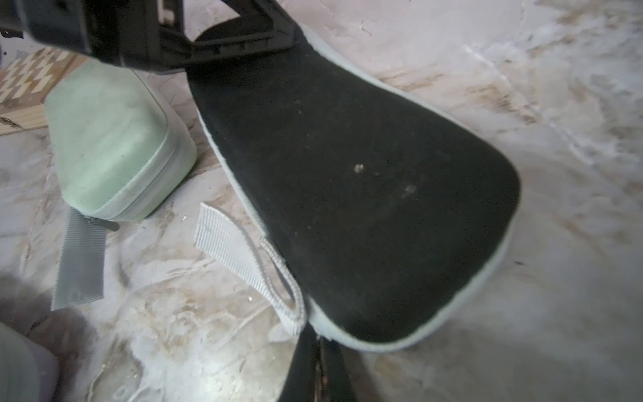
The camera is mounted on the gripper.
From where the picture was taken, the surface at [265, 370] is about 4.0 inches away.
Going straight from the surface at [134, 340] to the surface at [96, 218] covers 3.3 inches.
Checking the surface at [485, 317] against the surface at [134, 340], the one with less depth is the surface at [485, 317].
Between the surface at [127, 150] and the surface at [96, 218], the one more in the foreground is the surface at [127, 150].
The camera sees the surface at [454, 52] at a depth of 5.3 inches.
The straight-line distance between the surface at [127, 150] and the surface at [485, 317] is 7.6 inches.
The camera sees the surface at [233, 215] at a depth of 5.5 inches.
